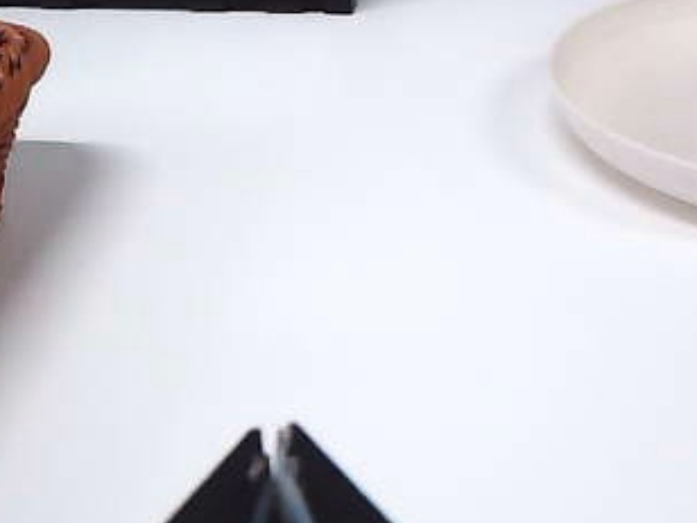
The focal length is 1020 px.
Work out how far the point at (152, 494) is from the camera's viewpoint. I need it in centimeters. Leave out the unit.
26.5

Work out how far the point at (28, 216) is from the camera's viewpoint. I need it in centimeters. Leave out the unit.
38.8

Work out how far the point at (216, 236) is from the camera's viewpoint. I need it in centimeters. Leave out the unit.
37.1

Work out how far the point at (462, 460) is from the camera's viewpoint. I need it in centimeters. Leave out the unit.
27.3

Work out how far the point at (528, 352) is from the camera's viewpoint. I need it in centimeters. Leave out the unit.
31.0

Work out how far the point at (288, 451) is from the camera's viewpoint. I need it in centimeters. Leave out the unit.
12.6

